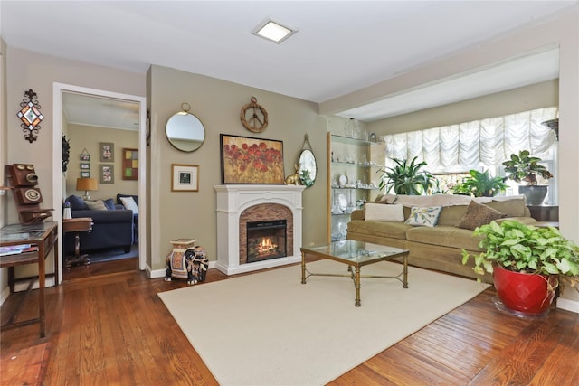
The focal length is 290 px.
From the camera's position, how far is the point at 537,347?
1.89 m

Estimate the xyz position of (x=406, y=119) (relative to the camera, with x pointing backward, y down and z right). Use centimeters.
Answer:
(-577, -144, 230)

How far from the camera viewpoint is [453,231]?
351 cm

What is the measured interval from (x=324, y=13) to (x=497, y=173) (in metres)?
3.85

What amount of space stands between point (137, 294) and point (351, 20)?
10.6 feet

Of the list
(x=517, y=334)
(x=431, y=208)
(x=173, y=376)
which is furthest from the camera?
(x=431, y=208)

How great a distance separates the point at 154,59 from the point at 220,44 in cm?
86

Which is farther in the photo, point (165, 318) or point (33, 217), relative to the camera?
point (33, 217)

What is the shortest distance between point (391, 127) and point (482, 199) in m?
2.55

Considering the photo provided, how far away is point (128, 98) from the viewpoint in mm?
3562

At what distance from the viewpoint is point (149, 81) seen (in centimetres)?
351

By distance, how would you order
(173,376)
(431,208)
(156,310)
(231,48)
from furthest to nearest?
(431,208) → (231,48) → (156,310) → (173,376)

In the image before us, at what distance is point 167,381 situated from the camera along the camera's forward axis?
157 centimetres

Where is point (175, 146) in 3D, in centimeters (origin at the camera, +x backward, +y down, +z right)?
(-356, -56, -139)

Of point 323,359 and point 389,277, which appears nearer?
point 323,359

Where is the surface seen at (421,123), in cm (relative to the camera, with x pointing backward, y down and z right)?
(-553, -131, 248)

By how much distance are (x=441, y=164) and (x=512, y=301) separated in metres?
3.36

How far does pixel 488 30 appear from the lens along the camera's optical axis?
2.69 metres

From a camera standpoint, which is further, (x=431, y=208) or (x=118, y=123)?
(x=118, y=123)

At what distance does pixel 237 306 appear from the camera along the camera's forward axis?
2.57 metres

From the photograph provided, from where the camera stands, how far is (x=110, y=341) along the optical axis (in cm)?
198

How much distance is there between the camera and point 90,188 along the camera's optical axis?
6215 mm

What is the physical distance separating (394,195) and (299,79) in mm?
2560
